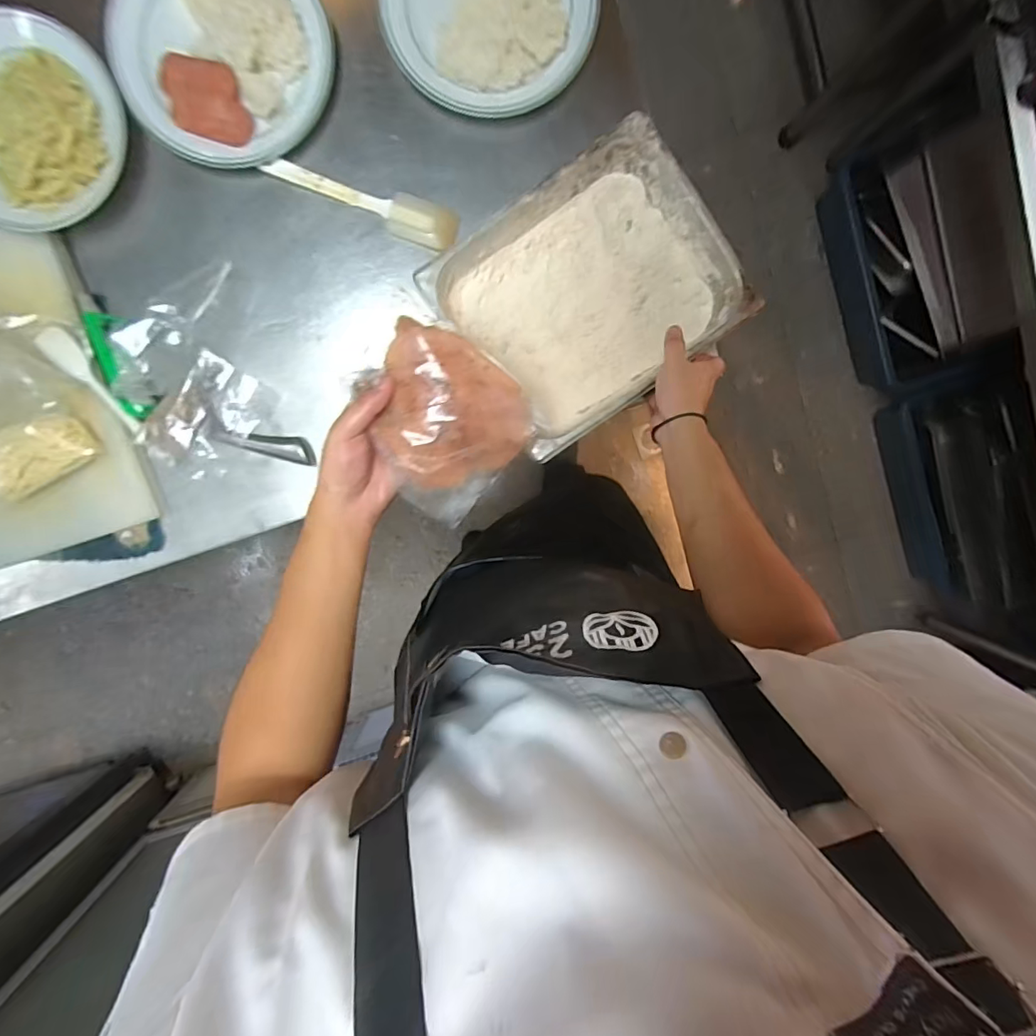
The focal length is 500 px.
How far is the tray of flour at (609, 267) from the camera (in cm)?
60.1
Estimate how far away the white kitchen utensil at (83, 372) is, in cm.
61.8
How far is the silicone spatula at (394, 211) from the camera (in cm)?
61.5
